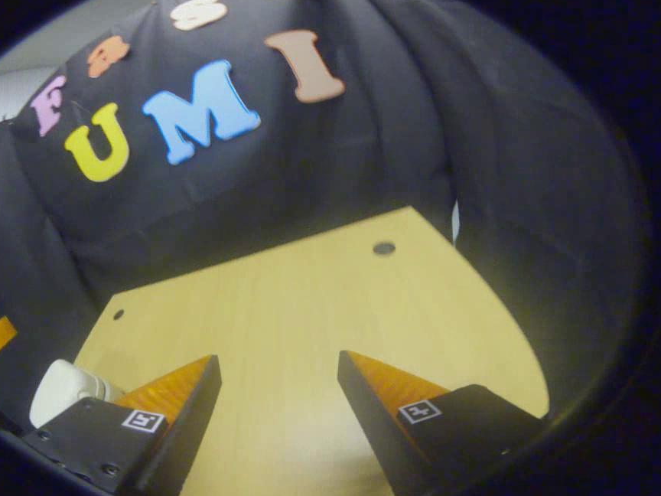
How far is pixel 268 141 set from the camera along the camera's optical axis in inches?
22.82

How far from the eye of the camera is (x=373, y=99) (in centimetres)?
59.1

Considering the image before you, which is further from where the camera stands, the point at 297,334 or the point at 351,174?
the point at 351,174

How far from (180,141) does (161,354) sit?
2.030 feet

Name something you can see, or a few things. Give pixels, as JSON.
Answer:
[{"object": "suitcase", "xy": [62, 389]}]

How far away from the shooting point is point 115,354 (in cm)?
37.9

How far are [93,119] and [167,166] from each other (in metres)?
0.369

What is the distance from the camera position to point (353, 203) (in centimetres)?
71.1

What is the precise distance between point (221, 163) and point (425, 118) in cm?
65.1

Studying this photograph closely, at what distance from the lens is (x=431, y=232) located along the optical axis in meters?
0.587

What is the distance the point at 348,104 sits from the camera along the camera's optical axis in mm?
585

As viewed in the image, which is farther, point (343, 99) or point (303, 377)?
point (343, 99)

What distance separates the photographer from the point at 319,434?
241mm

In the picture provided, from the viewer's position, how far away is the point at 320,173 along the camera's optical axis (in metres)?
0.656

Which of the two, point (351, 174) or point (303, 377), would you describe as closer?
point (303, 377)

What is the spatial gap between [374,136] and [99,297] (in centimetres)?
114.6

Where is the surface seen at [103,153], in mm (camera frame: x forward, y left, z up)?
(438, 646, 340)

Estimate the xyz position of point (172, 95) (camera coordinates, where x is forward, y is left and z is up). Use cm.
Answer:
(44.9, 40.2, 50.1)
